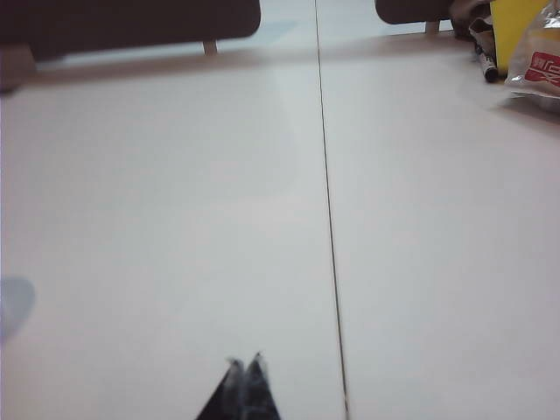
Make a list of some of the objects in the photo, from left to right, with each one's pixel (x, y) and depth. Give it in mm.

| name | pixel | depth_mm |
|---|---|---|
| dark brown panel | [51, 28] | 725 |
| black marker pen | [490, 71] | 516 |
| yellow box | [511, 18] | 508 |
| plastic snack bag | [534, 72] | 420 |

